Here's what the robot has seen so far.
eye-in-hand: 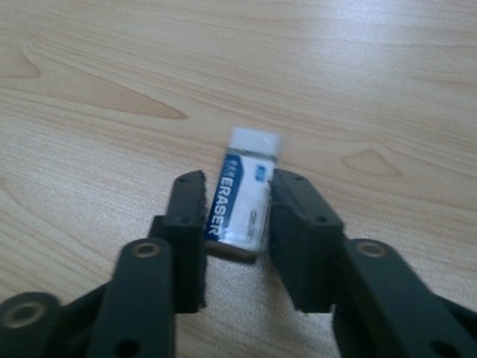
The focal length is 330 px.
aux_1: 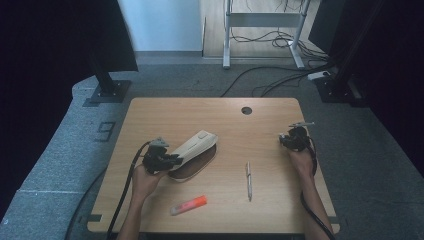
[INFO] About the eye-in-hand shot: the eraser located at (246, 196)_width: 0.015 metres
